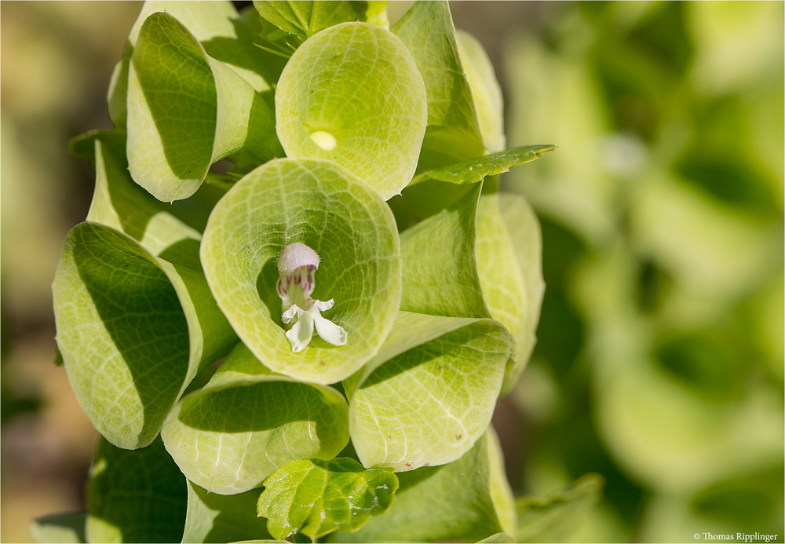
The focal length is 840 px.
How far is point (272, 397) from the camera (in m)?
0.120
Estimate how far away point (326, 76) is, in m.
0.121
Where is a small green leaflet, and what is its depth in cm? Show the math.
Location: (484, 166)
Edges: (409, 184), (555, 147)
Span in the image = √((555 − 409)² + (184 − 147)²) = 151 px
Physical span ≈ 2.2 cm
Depth = focal length × physical span ÷ span in the image = 840 × 2.2 ÷ 151 = 12.2 cm
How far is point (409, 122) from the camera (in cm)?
11.9
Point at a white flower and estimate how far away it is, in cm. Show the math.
Location: (301, 300)
Edges: (289, 244), (310, 341)
Span in the image = √((310 − 289)² + (341 − 244)²) = 99 px
Physical span ≈ 1.3 cm
Depth = focal length × physical span ÷ span in the image = 840 × 1.3 ÷ 99 = 11.0 cm
